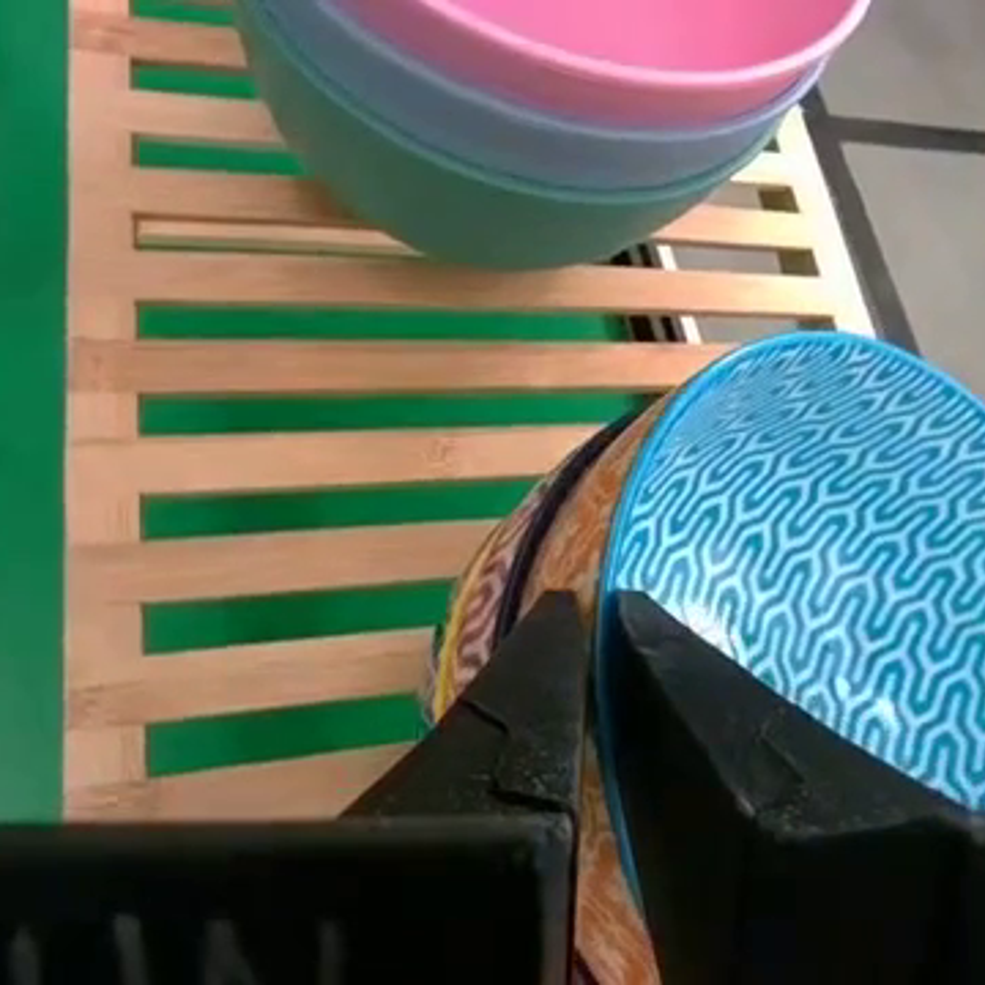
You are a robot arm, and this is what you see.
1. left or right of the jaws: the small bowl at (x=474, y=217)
Left for the small bowl at (x=474, y=217).
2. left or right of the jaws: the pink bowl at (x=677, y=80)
Right for the pink bowl at (x=677, y=80).
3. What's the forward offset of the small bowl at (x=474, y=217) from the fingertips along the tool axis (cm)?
12.0 cm.
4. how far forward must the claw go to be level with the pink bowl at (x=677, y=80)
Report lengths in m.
0.091 m more.
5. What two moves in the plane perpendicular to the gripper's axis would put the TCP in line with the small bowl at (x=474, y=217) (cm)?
You'd move 2.3 cm to the left and 4.3 cm up.
